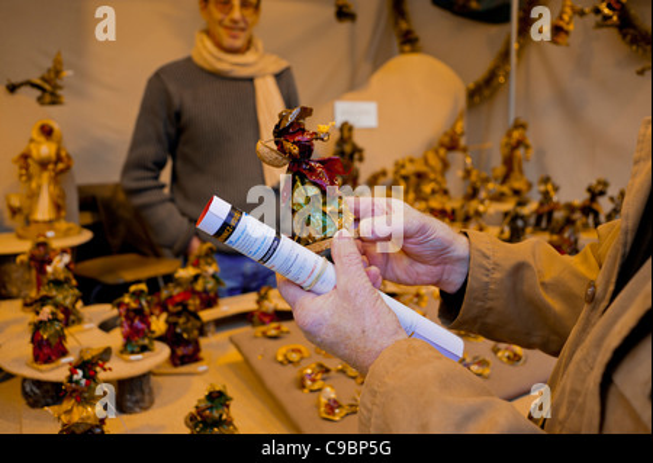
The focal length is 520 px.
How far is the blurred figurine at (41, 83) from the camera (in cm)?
144.0
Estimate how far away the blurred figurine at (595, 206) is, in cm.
164.6
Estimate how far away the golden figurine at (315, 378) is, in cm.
90.3
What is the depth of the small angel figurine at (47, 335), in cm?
83.2
